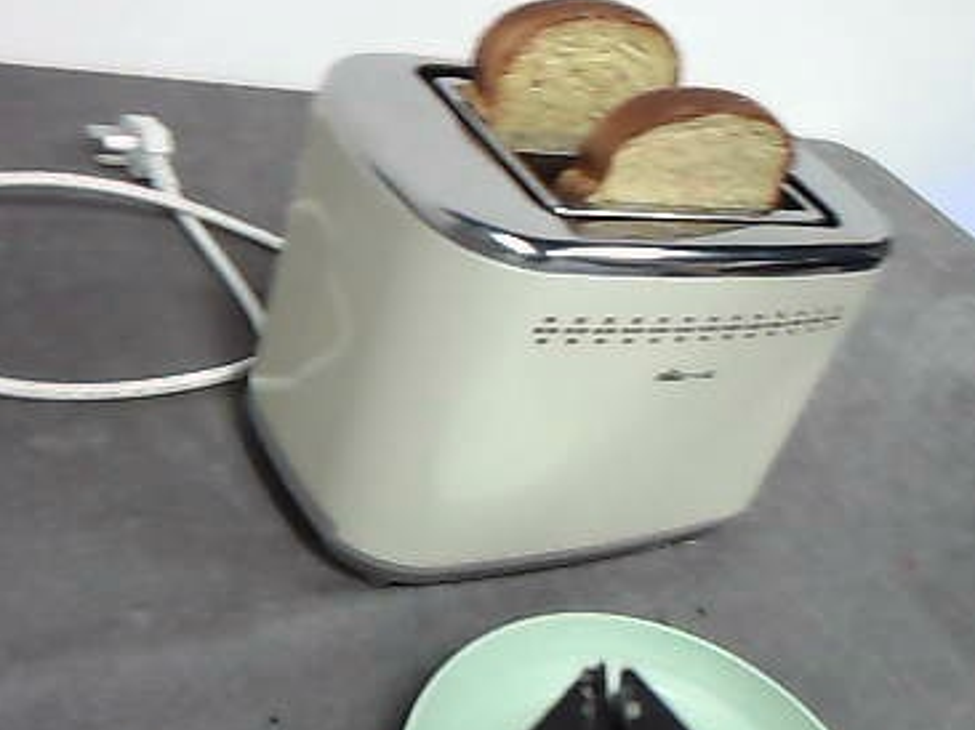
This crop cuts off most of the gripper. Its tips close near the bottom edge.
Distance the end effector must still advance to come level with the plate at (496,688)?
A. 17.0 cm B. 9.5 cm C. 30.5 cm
C
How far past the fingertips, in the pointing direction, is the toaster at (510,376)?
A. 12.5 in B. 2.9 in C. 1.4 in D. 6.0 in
A
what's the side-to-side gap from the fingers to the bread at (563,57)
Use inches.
left: 0.7 in
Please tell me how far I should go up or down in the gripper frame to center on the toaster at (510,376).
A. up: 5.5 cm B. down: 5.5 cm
B
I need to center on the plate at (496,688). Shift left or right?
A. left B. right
A
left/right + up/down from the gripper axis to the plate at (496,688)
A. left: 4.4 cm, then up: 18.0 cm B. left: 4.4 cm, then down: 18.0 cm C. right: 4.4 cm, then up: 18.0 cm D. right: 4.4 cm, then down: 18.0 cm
B
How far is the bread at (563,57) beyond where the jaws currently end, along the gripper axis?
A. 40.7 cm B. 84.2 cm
A
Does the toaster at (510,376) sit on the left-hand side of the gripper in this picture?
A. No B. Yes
B
